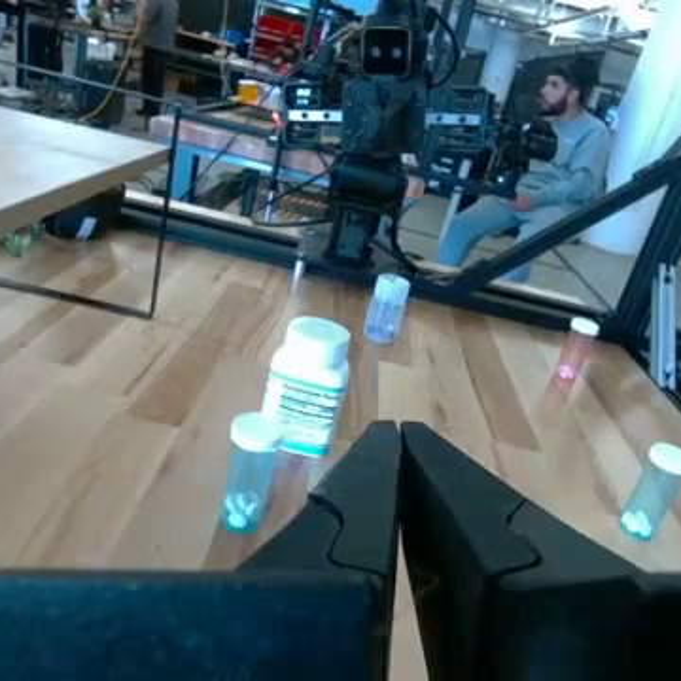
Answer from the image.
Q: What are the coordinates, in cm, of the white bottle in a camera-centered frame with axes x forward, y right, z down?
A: 37.6, -2.7, 1.9
